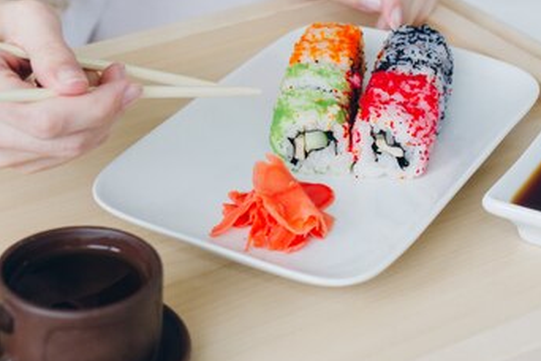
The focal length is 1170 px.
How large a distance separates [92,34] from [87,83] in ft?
2.56

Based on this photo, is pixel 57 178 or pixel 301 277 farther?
pixel 57 178

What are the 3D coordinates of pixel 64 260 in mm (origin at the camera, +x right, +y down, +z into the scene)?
(-127, 49, 718)

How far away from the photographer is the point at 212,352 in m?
0.76

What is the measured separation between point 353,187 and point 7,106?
11.2 inches

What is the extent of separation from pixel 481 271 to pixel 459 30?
41 cm

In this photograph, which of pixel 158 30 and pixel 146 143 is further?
pixel 158 30

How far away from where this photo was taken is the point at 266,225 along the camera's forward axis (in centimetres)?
85

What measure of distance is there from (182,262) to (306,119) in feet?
0.54

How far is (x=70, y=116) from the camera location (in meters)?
0.80

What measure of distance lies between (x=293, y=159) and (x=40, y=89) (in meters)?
0.24

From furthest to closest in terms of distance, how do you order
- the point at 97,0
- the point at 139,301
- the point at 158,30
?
the point at 97,0
the point at 158,30
the point at 139,301

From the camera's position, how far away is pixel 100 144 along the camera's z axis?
955 millimetres

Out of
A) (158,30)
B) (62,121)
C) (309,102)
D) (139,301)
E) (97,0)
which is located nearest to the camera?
(139,301)

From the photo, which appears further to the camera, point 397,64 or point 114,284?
point 397,64

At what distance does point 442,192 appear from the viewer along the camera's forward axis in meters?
0.91

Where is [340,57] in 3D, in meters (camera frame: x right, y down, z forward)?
(0.06, -0.10, 1.00)

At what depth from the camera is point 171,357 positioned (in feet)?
2.42

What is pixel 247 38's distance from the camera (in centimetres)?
119

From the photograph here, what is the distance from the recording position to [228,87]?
37.4 inches

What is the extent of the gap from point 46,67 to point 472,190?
36 centimetres

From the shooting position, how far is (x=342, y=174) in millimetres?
945

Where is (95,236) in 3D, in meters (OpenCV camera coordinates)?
(-0.11, 0.03, 0.72)
